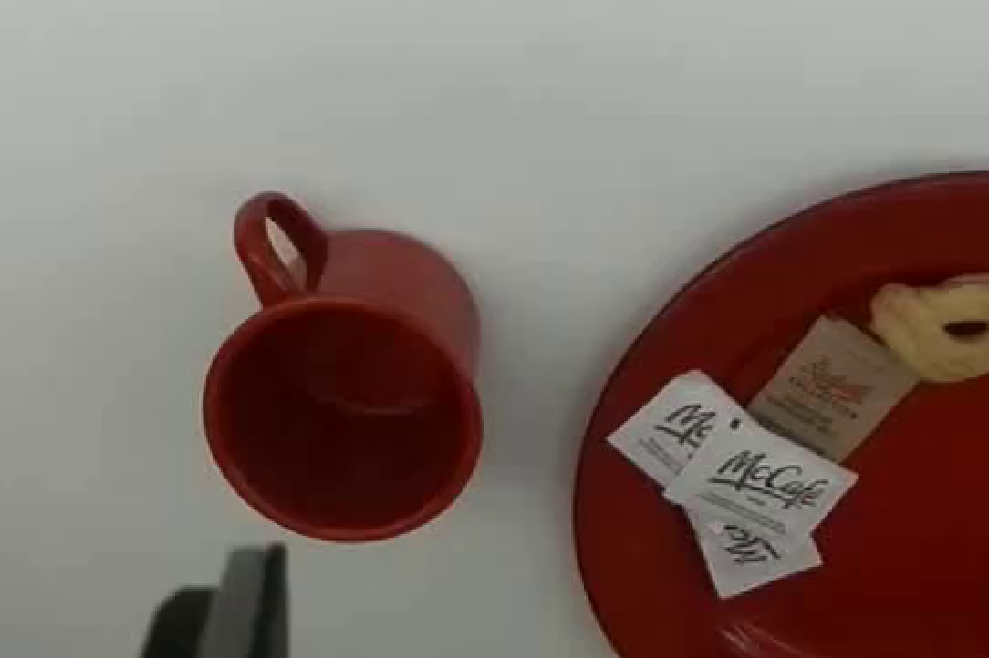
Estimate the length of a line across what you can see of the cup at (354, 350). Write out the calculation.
Real span ≈ 11.0 cm
Opposite edges: (320, 539), (376, 230)
Span in the image = √((376 - 320)² + (539 - 230)²) = 314 px
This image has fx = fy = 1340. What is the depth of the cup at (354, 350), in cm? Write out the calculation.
Depth = focal length · real span / span in the image = 1340 · 11.0 / 314 = 46.9 cm
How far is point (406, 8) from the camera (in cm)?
44.6
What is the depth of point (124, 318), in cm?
51.6
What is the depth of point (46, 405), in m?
0.540
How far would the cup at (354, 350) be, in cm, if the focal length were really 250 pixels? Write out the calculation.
Depth = focal length · real span / span in the image = 250 · 11.0 / 314 = 8.8 cm
